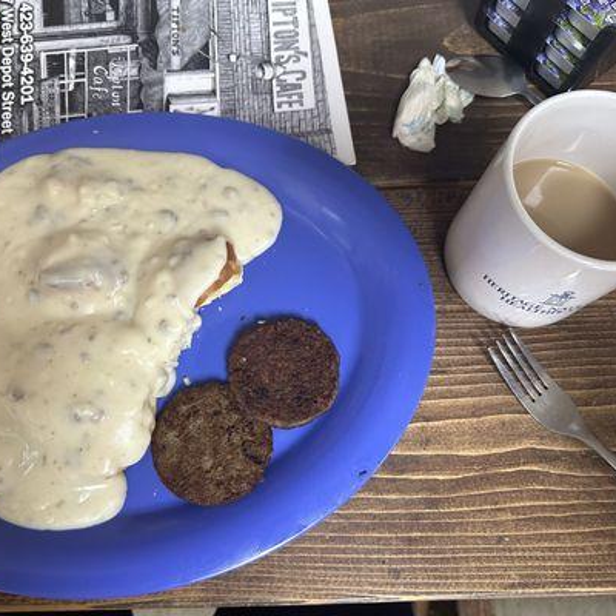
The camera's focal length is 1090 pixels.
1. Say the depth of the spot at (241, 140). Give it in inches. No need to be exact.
Around 23 inches.
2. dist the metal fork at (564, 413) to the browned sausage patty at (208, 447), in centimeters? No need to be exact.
Around 18 centimeters.
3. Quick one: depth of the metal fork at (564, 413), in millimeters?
Around 561 millimeters.
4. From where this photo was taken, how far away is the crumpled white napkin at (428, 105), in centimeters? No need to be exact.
Around 61 centimeters.
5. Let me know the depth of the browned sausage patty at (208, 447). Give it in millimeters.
Around 539 millimeters.
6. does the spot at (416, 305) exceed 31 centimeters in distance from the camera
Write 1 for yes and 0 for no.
1
